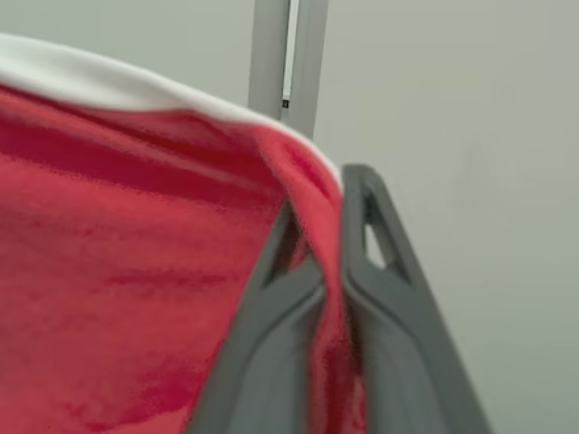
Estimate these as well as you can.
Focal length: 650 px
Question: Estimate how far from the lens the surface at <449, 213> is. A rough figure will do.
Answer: 69 centimetres

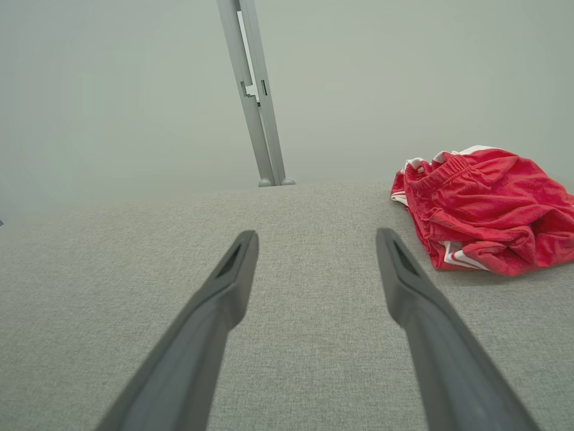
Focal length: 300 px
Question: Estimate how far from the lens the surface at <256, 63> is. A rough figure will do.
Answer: 69 centimetres

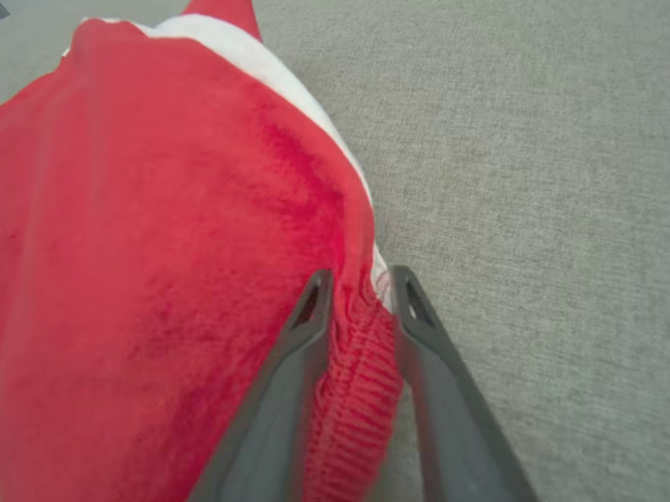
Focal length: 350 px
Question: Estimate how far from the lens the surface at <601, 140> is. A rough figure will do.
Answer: 13 centimetres

